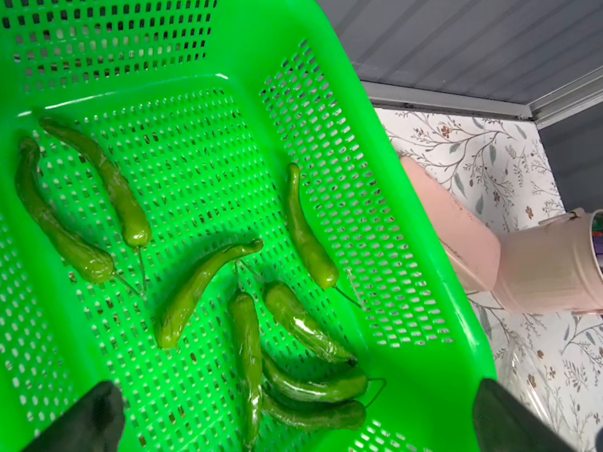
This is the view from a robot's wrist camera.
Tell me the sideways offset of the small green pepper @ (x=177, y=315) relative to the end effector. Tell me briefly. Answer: For the small green pepper @ (x=177, y=315): 76mm to the left.
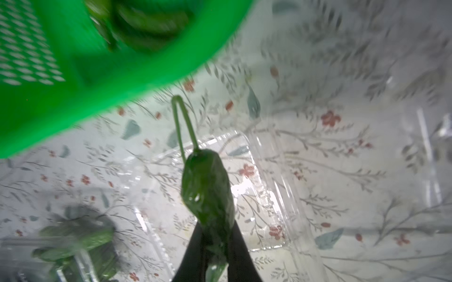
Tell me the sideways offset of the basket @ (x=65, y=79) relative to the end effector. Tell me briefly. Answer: For the basket @ (x=65, y=79): 184mm to the left.
